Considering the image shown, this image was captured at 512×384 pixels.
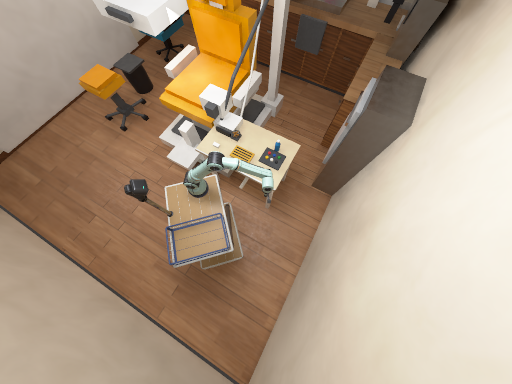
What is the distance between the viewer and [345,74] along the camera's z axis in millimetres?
2951

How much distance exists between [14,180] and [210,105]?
3317 mm

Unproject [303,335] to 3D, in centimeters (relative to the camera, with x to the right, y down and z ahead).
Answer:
(32.1, 96.9, 125.7)

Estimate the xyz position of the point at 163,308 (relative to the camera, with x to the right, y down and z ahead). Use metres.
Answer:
(-1.071, 1.349, 2.154)

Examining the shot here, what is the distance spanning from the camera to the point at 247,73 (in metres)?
2.336

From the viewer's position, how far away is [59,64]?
2.884 meters

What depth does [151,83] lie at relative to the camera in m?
3.341

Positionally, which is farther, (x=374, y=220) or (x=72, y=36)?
(x=72, y=36)

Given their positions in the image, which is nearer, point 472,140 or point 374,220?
point 472,140

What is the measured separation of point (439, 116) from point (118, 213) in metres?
3.351

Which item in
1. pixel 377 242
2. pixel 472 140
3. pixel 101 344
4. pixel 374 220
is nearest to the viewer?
pixel 472 140

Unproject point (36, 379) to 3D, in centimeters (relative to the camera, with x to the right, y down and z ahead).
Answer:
(-121.4, 103.7, 102.9)

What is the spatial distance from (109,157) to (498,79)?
12.695 ft

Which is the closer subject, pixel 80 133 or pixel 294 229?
pixel 294 229

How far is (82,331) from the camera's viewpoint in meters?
1.481

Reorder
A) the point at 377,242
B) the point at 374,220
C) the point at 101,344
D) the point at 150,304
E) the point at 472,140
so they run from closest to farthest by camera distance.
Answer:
the point at 472,140 < the point at 377,242 < the point at 374,220 < the point at 101,344 < the point at 150,304

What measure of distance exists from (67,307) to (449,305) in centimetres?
253.4

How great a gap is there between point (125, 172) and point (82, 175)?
0.628 meters

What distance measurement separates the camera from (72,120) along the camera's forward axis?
123.22 inches

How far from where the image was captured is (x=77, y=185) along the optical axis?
2.705 metres

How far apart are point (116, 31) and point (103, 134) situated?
195.1 cm

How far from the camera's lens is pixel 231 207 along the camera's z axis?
8.027 feet

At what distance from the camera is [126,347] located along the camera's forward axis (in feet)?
5.175
